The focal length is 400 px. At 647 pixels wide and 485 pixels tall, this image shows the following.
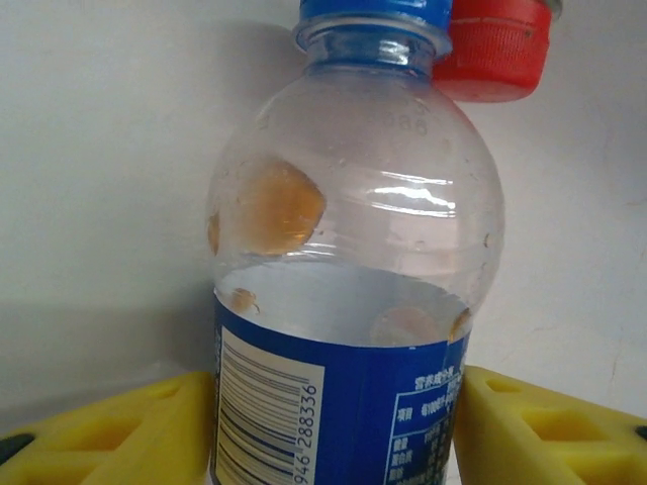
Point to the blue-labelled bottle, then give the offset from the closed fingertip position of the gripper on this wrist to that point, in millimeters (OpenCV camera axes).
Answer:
(349,244), offset (3, -34, -25)

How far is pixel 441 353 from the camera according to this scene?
7.1 centimetres

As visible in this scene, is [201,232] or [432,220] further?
[201,232]

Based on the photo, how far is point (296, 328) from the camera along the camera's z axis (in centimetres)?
6.7

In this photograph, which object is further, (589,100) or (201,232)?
(589,100)

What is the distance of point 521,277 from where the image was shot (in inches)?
7.04

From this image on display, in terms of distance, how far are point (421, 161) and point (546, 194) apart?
0.423ft

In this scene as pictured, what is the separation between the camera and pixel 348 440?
2.64 inches

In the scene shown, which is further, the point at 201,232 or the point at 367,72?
the point at 201,232

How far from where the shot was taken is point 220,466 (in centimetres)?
7.9

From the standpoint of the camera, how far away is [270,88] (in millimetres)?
104

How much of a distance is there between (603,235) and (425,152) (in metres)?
0.18

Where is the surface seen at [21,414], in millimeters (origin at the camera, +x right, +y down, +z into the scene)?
(-71, 41, 92)

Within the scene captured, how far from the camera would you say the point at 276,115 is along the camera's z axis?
8.3 centimetres

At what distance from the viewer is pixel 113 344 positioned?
9.9cm

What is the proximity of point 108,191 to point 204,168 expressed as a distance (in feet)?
0.07

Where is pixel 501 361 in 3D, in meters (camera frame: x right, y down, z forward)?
(0.083, 0.056, 0.185)

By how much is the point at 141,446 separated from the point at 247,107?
79mm
